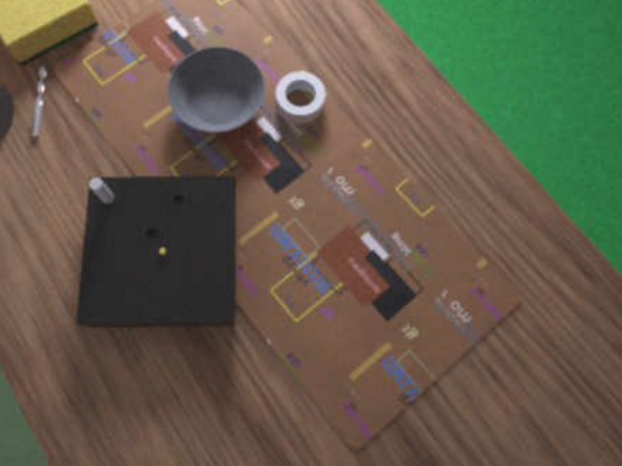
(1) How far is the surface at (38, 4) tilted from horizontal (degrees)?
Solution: 0
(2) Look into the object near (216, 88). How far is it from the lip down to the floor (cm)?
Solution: 2.6
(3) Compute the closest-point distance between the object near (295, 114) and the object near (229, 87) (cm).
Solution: 1.5
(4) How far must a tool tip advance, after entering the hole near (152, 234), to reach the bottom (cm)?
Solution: 0.5
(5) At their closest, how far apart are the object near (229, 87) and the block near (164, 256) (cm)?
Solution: 4.7
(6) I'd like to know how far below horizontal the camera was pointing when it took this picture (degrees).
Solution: 74
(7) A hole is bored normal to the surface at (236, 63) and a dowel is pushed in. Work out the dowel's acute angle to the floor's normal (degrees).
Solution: 53
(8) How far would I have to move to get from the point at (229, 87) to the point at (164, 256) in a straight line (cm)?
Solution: 20.3
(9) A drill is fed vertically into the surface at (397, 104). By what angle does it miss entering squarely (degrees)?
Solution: 0
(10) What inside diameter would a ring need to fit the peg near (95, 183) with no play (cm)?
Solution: 1.1
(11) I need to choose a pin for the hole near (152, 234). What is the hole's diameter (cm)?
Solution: 1.1
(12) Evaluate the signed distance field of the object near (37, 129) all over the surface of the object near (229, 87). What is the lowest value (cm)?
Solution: 14.2
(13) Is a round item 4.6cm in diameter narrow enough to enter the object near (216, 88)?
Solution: Yes
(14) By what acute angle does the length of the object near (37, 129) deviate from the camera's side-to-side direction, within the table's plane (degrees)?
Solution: 88
